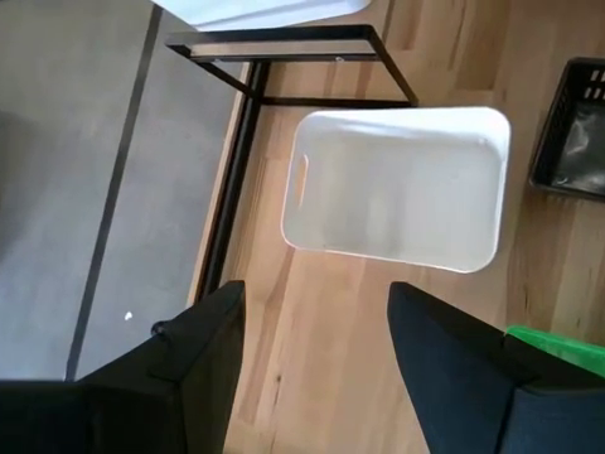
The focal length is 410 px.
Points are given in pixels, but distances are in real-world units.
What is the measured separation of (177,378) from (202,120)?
6.028 feet

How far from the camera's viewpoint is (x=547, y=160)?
1.225 feet

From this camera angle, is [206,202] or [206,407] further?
[206,202]

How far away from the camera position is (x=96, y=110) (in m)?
2.116

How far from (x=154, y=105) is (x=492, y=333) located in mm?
2083

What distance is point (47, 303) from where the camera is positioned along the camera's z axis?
6.789 ft

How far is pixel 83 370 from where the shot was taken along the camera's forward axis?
1.886m

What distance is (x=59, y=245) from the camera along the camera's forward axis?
2089 mm

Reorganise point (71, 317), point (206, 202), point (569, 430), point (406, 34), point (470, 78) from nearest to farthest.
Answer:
point (569, 430) < point (470, 78) < point (406, 34) < point (206, 202) < point (71, 317)

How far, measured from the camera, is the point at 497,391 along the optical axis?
0.063 meters

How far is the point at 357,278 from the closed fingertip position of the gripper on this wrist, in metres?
0.350

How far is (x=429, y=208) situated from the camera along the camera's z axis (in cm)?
42.9

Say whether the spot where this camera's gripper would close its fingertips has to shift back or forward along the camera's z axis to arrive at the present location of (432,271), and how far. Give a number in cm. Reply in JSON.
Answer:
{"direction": "forward", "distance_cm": 31.1}

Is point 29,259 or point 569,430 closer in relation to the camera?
point 569,430

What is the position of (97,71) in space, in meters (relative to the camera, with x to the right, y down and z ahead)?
(-1.108, -0.842, 2.158)

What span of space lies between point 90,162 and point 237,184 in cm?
187.2

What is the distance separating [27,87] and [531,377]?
3.068 metres

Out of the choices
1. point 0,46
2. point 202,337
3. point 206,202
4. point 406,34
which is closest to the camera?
point 202,337

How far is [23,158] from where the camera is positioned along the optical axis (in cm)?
235.2

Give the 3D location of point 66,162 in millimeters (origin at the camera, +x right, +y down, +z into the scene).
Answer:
(-1288, -354, 2167)

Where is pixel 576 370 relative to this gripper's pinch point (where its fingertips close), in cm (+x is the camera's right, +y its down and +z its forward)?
(3.7, 0.2, -4.5)

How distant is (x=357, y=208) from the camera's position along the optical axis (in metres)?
0.462

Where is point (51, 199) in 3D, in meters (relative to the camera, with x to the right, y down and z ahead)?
(-1.379, -0.149, 2.175)

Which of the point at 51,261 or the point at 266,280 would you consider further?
the point at 51,261

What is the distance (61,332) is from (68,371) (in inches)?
7.84

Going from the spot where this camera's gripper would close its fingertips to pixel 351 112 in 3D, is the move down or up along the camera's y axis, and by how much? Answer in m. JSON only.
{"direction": "up", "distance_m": 0.131}

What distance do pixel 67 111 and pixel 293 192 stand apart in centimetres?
229.0
